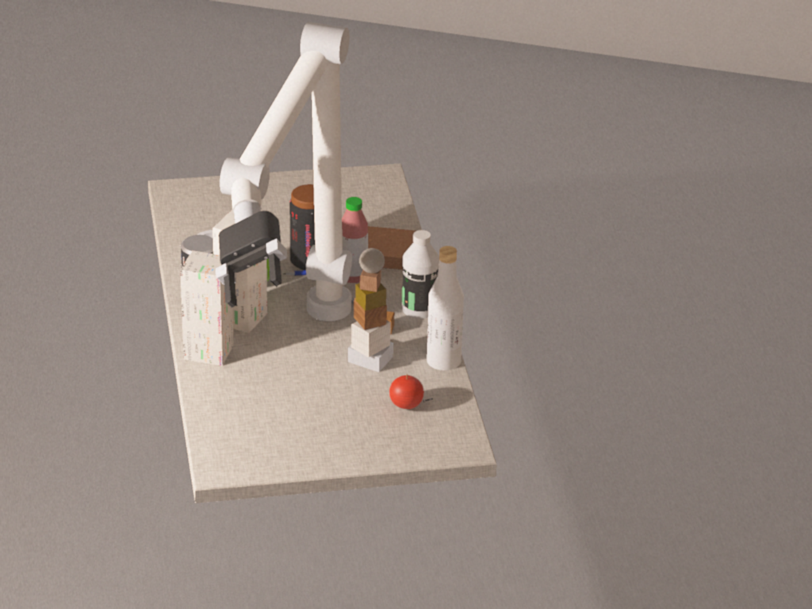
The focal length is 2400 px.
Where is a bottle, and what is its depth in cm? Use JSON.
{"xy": [419, 275], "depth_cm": 427.8}
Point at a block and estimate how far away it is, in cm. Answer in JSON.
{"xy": [370, 297], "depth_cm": 411.8}
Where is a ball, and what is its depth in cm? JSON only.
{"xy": [372, 260], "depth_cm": 408.3}
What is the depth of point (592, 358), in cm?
537.9
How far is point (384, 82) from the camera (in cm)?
639.5
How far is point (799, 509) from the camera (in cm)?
495.7
